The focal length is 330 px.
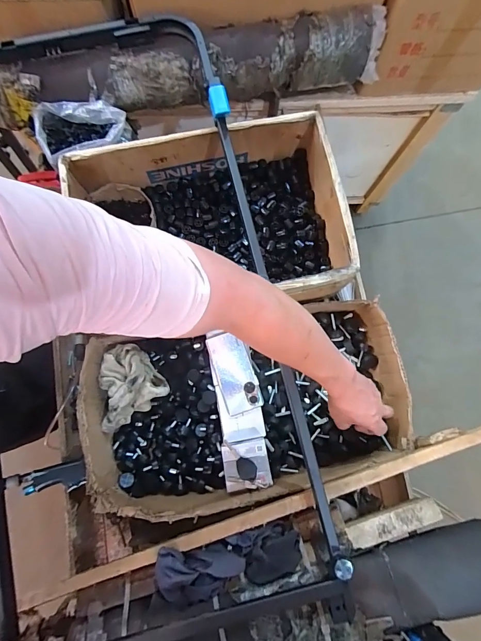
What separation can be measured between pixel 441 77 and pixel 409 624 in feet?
3.77

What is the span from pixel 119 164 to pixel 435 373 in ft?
4.62

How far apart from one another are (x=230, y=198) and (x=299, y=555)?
2.302 feet

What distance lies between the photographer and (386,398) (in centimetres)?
66.8

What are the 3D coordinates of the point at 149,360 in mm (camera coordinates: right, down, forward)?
(-186, 82, 680)

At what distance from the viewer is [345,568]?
45.7cm

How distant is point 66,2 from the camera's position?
0.64 meters

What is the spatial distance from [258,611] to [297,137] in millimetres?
836

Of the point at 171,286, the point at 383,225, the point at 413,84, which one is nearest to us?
the point at 171,286

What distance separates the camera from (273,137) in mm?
693

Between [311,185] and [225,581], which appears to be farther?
[311,185]

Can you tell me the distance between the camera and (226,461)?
0.60 metres

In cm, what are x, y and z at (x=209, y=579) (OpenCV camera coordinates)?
(-4.7, 39.5, 50.5)

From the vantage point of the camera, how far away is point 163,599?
51.7 cm

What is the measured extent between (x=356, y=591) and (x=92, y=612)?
0.41m

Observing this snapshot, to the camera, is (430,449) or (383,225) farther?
(383,225)

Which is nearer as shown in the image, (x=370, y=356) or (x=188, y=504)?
(x=188, y=504)

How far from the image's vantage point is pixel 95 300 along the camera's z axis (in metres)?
0.24

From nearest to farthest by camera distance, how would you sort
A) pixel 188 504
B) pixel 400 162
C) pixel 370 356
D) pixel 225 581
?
pixel 225 581, pixel 188 504, pixel 370 356, pixel 400 162

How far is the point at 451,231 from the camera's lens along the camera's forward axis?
1.53 metres

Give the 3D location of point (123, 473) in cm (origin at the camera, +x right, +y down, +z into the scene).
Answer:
(-23.3, 30.3, 65.7)

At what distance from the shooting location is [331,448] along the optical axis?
640 millimetres

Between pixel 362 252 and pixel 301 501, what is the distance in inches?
50.35
